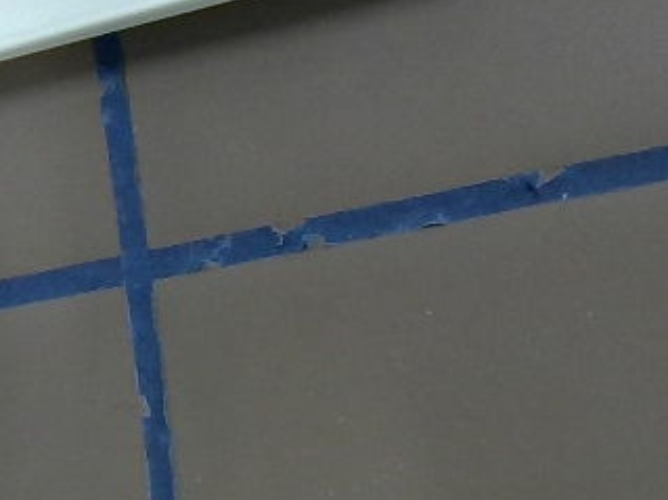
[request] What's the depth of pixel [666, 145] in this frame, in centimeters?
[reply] Approximately 27.0 cm.
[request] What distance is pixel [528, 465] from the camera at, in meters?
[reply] About 0.272 m.
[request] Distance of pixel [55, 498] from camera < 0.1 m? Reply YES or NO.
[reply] NO
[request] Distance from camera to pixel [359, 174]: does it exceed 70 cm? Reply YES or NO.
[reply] NO
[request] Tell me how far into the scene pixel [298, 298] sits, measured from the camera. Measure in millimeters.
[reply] Around 301 mm.
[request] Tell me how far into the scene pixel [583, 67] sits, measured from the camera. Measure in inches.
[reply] Close to 11.0 in.
